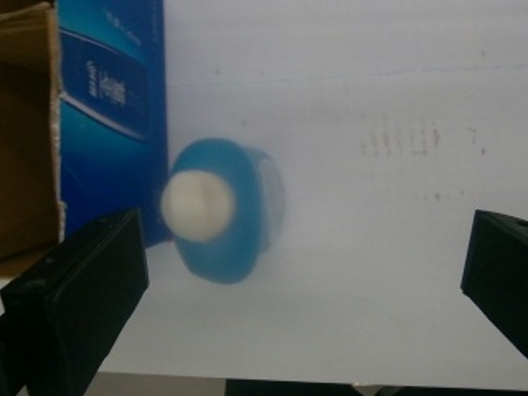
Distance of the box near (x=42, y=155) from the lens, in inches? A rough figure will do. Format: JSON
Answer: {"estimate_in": 12}
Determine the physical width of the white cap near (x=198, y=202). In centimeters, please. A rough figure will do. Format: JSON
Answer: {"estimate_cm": 3}
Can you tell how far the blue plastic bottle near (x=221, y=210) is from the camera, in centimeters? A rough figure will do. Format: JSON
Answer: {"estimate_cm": 16}
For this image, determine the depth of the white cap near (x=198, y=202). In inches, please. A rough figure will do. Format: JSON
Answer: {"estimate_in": 6}
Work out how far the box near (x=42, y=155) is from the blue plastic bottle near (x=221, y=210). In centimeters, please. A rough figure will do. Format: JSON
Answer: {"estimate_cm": 23}
